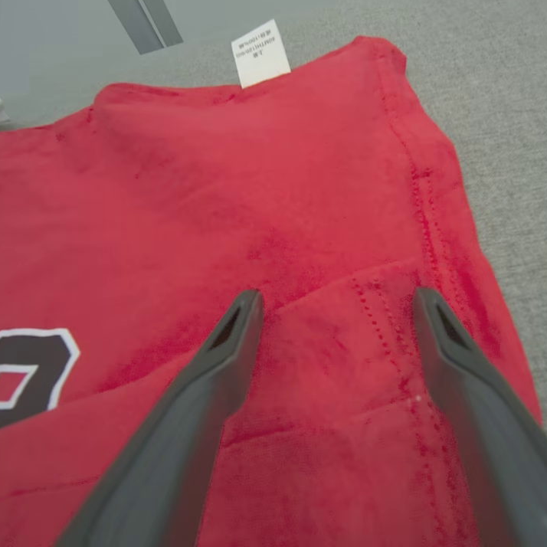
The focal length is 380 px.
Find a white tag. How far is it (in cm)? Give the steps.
Pixel: (261, 54)
Edges: (235, 61), (282, 45)
Apparent size = √((282 - 235)² + (61 - 45)²) = 50 px
True size ≈ 2.6 cm
Distance = focal length × true size / apparent size = 380 × 2.6 / 50 = 19.8 cm
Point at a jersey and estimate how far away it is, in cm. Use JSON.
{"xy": [215, 187], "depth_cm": 14.5}
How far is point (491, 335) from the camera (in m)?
0.10
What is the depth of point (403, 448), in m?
0.09
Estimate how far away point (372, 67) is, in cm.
17.4
